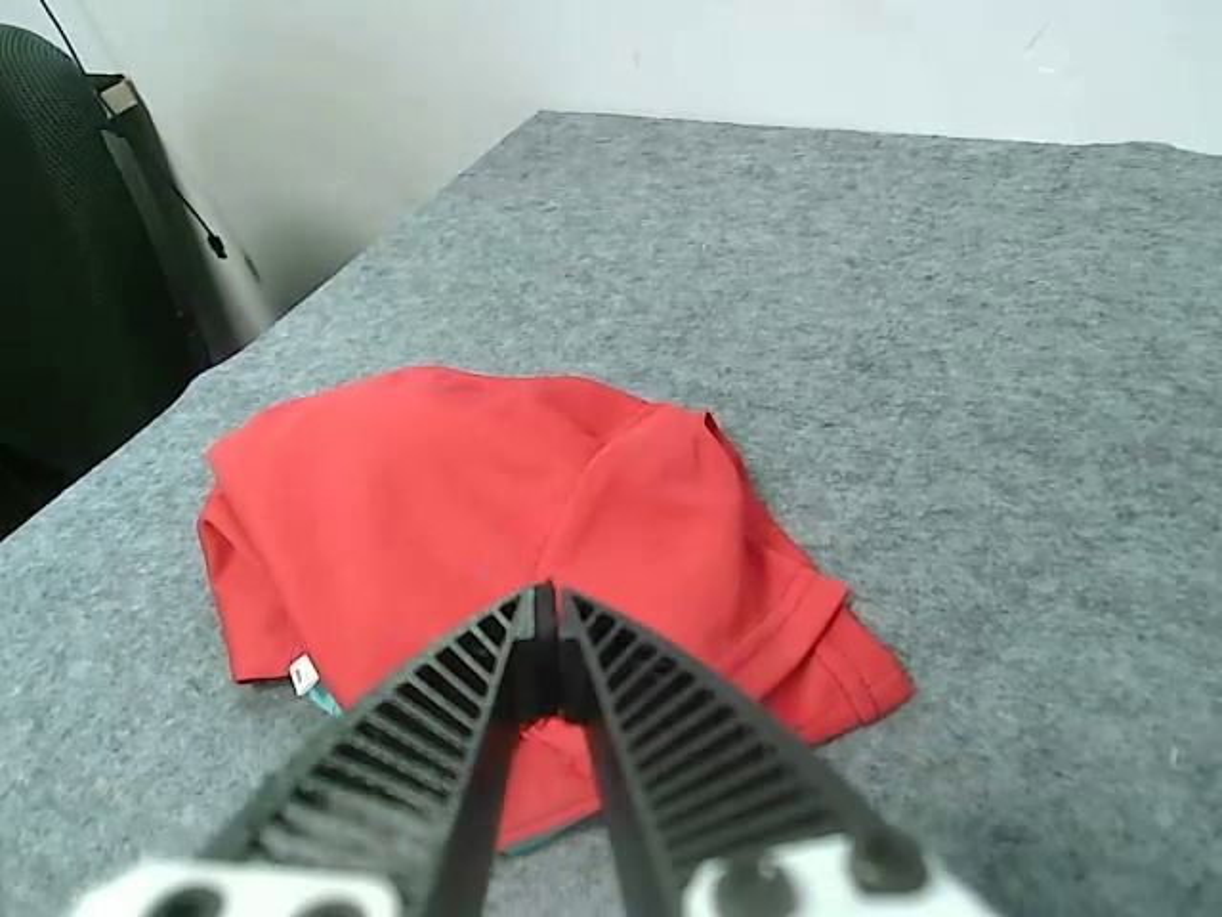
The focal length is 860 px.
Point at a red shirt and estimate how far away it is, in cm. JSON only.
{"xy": [480, 499], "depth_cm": 28.1}
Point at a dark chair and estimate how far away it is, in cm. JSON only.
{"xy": [79, 287], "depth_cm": 53.3}
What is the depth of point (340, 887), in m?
0.072
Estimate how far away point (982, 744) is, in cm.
23.9
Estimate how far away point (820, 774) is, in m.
0.086
